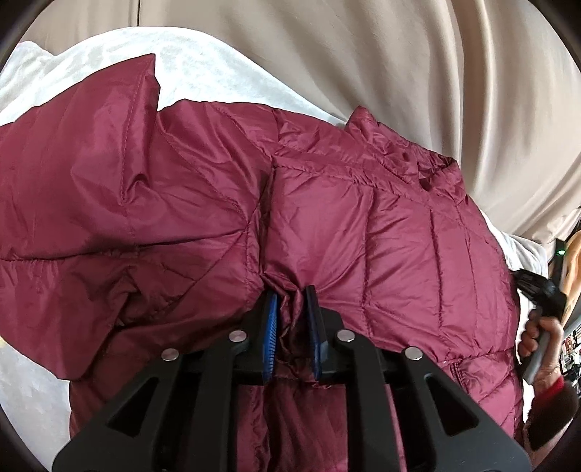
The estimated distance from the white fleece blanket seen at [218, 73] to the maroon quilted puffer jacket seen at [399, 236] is 25.8 centimetres.
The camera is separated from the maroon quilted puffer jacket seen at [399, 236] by 15.0 centimetres.
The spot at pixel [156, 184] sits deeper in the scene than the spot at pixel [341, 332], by 2.1 centimetres.
